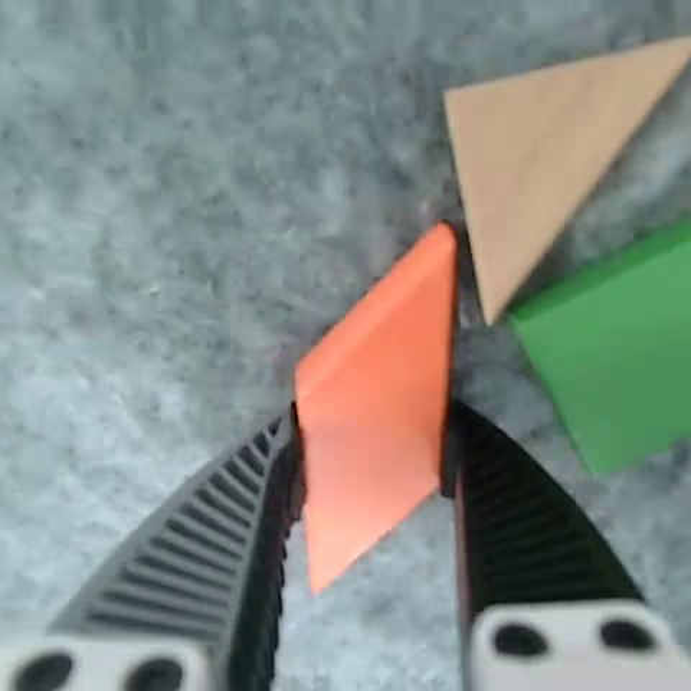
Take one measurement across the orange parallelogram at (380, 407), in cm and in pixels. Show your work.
Real size ≈ 2.5 cm
Endpoints: (295, 401), (445, 413)
Size in the image = √((445 - 295)² + (413 - 401)²) = 150 px
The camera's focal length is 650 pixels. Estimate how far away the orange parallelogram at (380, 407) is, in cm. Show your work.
Distance = focal length · real size / size in the image = 650 · 2.5 / 150 = 10.8 cm
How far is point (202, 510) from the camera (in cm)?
9.4
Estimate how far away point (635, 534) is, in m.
0.135
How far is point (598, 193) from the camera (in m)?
0.100
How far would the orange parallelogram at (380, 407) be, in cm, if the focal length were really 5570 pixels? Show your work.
Distance = focal length · real size / size in the image = 5570 · 2.5 / 150 = 92.8 cm
